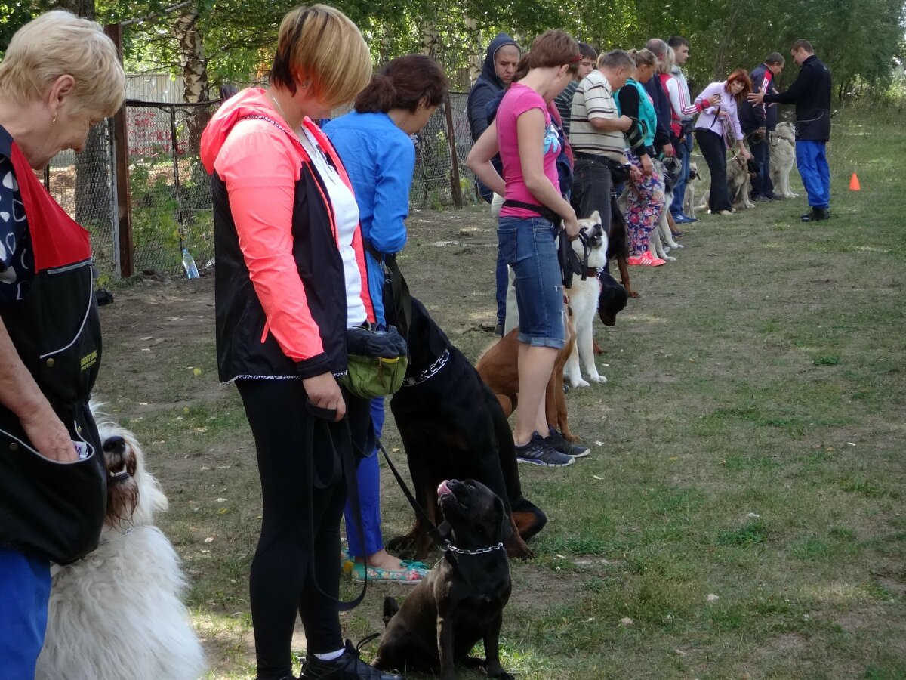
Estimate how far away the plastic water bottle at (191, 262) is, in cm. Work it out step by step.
Edges: (183, 248), (194, 279)
True size ≈ 36.5 cm
Apparent size = √((194 − 183)² + (279 − 248)²) = 33 px
Focal length ≈ 950 px
Depth = focal length × true size / apparent size = 950 × 36.5 / 33 = 1050.8 cm
